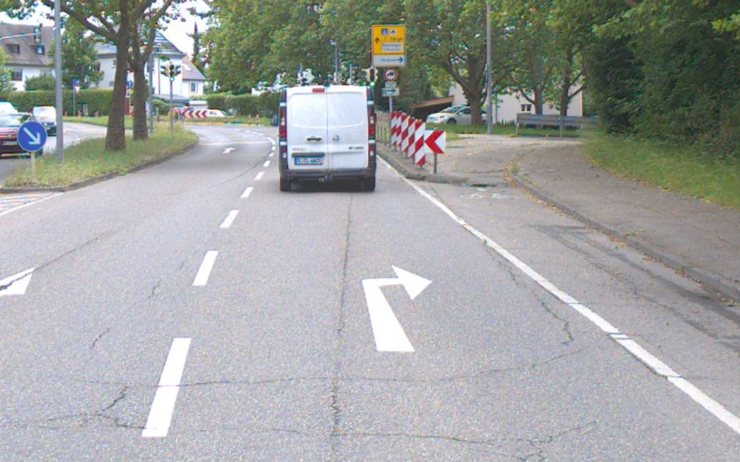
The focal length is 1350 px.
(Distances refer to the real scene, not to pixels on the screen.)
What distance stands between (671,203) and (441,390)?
42.6 ft

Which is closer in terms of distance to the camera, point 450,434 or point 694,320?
point 450,434

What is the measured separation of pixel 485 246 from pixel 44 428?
30.4 ft

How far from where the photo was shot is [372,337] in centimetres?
946

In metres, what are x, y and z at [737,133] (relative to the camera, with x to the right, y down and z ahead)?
(7.52, -1.92, 27.88)

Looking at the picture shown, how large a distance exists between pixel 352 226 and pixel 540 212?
412 centimetres

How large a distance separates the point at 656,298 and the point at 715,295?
0.53 meters

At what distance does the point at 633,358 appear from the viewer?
28.9 ft

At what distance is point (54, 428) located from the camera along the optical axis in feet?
22.2

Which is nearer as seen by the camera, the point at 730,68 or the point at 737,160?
the point at 737,160

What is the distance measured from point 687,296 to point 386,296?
2.64 meters

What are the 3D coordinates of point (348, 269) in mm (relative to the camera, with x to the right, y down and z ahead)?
(-213, 354, 13265)

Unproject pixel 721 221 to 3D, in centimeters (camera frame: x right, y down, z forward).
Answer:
(436, -12, 1696)

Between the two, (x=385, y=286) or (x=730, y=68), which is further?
(x=730, y=68)

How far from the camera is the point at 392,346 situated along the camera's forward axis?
9081 millimetres

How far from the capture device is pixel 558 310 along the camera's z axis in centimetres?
1086

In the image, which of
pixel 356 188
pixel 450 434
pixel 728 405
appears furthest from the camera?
pixel 356 188

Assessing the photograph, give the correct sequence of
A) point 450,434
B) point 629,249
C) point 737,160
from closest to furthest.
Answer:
point 450,434 → point 629,249 → point 737,160

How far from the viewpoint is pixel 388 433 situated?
22.1 feet

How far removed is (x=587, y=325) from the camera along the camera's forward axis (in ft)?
33.4

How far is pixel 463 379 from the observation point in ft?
26.4

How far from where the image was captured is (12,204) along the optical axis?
22778 mm

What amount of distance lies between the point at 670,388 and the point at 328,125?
56.2 ft
